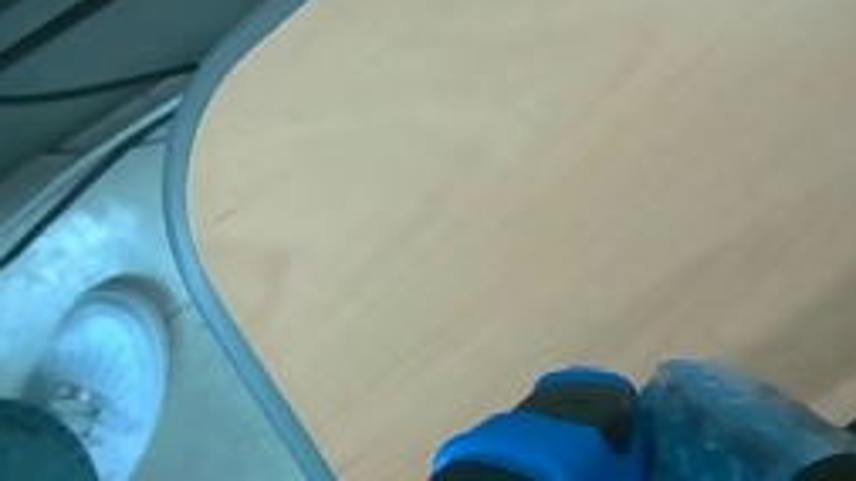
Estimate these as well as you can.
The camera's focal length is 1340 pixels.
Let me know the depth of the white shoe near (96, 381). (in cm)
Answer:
107.7
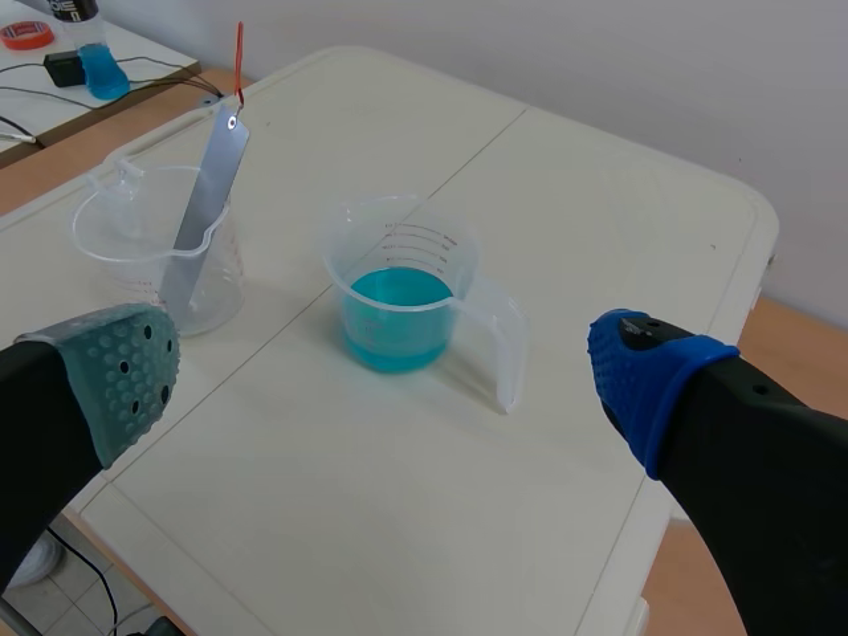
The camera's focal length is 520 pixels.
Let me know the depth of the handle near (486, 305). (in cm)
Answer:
29.3
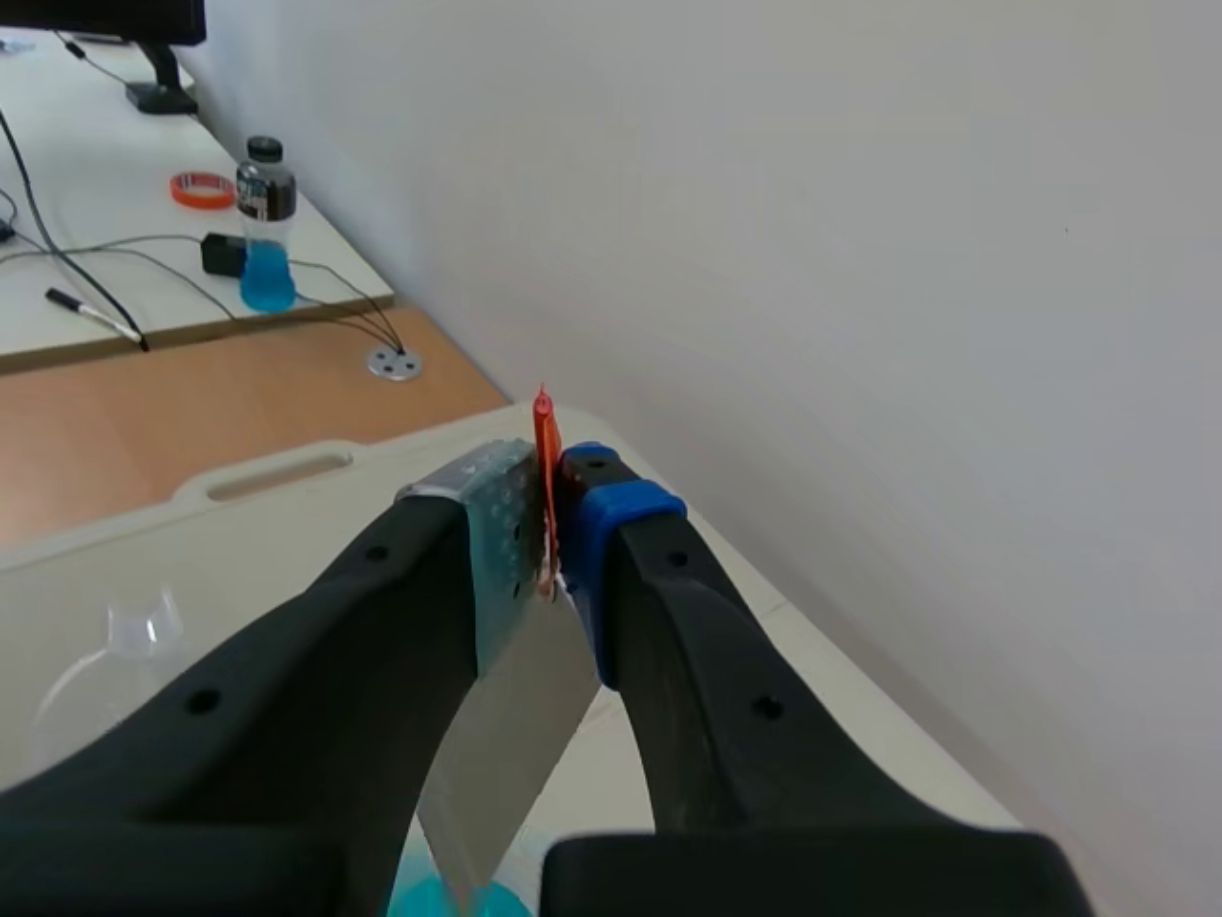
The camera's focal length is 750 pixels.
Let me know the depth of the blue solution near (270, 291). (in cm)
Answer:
99.1
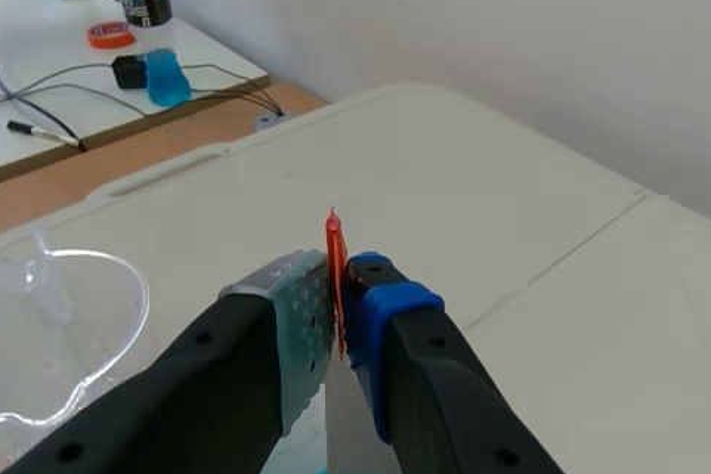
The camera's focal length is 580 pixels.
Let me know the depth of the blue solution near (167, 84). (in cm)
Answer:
94.1
